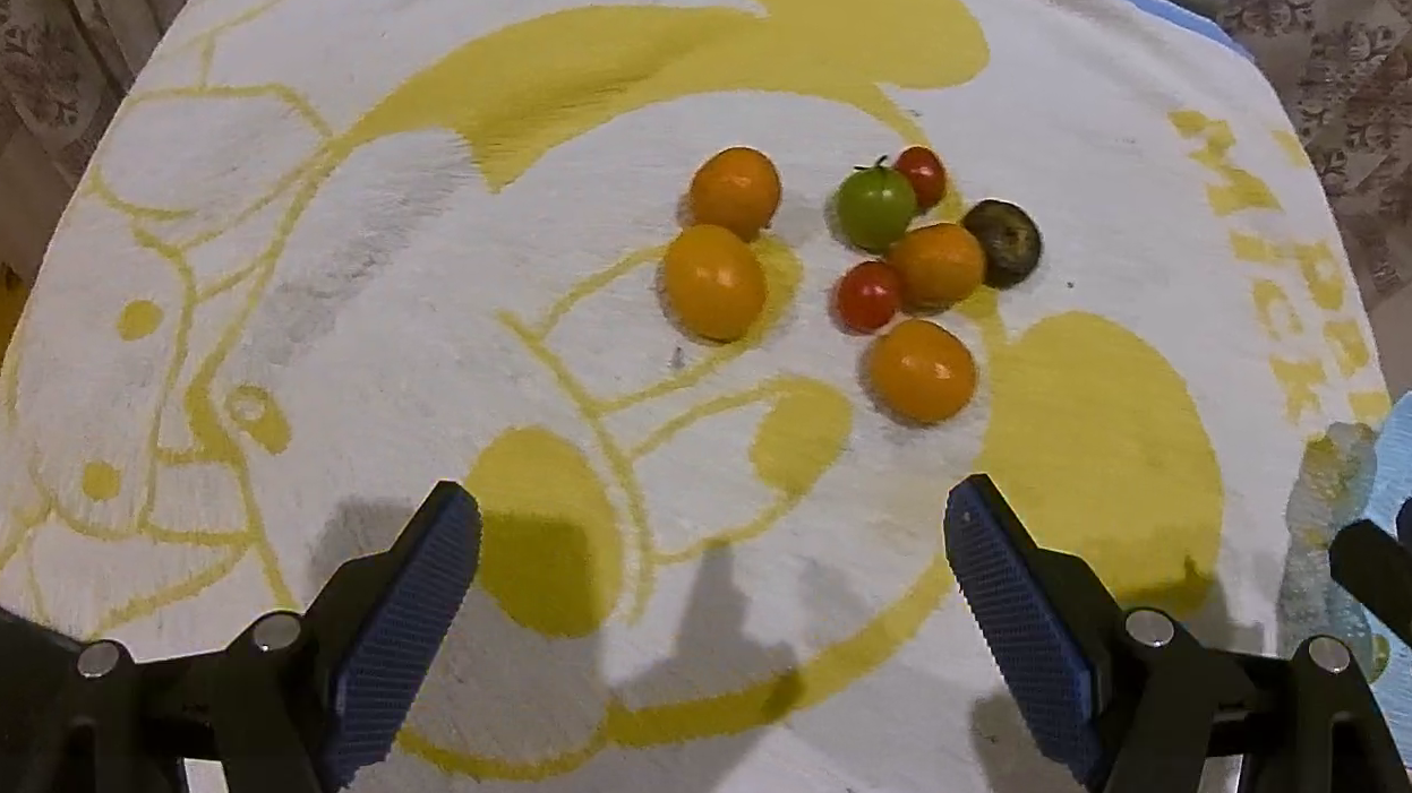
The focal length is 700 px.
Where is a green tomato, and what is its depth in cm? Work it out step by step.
Position in the image: (873, 204)
Edge pixels: (845, 236), (905, 177)
Size in the image = √((905 - 845)² + (236 - 177)²) = 84 px
Actual size ≈ 3.6 cm
Distance = focal length × actual size / size in the image = 700 × 3.6 / 84 = 30.0 cm
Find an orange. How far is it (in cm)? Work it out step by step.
Position in the image: (716, 285)
Edge pixels: (672, 243), (752, 323)
Size in the image = √((752 - 672)² + (323 - 243)²) = 113 px
Actual size ≈ 4.2 cm
Distance = focal length × actual size / size in the image = 700 × 4.2 / 113 = 26.0 cm
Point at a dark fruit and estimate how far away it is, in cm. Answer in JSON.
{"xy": [1004, 230], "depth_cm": 28.8}
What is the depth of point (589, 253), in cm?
27.5
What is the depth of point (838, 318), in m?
0.281
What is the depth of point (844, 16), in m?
0.365
